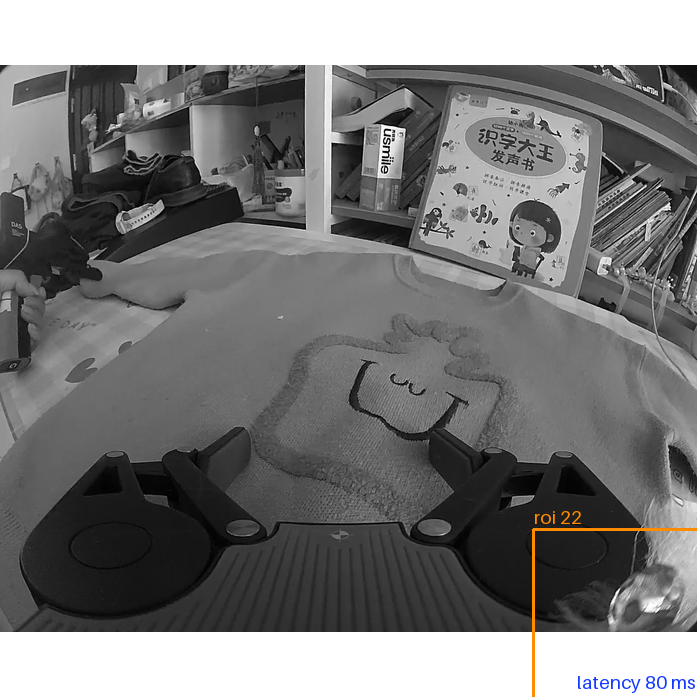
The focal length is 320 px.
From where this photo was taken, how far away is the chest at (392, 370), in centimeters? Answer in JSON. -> {"result_cm": 20.1}
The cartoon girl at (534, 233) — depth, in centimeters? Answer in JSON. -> {"result_cm": 34.4}
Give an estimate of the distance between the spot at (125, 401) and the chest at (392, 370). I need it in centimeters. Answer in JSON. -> {"result_cm": 17.4}
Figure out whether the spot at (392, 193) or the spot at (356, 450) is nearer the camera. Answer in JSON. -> {"result": "spot at (356, 450)"}
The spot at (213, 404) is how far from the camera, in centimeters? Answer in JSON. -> {"result_cm": 18.0}
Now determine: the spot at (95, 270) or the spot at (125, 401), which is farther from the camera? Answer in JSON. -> {"result": "spot at (95, 270)"}
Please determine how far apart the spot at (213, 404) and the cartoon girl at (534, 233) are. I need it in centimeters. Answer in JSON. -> {"result_cm": 41.0}
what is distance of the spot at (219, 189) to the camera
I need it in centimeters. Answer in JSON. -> {"result_cm": 59.6}
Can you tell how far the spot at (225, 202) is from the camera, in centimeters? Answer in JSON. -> {"result_cm": 58.7}
